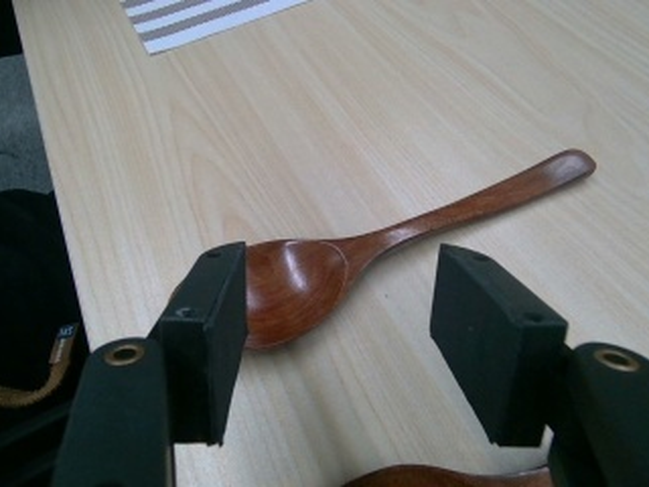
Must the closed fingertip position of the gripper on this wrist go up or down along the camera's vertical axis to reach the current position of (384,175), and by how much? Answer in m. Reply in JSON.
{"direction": "up", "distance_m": 0.039}

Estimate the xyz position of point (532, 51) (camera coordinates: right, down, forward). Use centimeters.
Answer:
(11.3, -10.5, 24.7)

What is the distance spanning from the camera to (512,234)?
0.183 metres

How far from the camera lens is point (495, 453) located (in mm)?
140

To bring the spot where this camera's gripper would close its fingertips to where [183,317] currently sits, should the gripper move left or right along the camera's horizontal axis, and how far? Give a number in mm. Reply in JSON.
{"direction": "left", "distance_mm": 25}

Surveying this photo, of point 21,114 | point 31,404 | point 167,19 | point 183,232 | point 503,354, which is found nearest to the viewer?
point 503,354

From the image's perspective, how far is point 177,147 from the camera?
215mm

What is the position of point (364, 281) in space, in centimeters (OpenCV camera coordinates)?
(1.5, 1.5, 17.3)

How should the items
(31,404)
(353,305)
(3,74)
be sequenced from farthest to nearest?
(3,74)
(31,404)
(353,305)

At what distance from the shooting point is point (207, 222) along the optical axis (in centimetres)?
19.0

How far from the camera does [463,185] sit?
0.197 meters

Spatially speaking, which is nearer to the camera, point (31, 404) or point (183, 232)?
point (183, 232)

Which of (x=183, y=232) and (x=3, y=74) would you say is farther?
(x=3, y=74)

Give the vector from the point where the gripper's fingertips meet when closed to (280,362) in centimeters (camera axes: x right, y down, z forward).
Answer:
(-1.7, 3.4, 4.4)

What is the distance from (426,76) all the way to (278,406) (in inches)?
7.25

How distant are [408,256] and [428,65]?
0.402 ft

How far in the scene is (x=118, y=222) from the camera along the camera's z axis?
0.627ft

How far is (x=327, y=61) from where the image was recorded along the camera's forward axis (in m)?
0.247

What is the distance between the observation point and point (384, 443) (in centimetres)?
14.2

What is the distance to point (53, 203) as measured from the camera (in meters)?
0.324

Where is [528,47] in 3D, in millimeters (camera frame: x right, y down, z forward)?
(112, -108, 249)

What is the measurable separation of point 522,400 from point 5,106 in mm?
1547

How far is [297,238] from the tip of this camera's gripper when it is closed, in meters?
0.074

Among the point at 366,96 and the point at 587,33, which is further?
the point at 587,33

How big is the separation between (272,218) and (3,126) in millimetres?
1347

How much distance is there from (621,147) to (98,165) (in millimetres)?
246

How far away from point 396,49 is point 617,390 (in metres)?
0.229
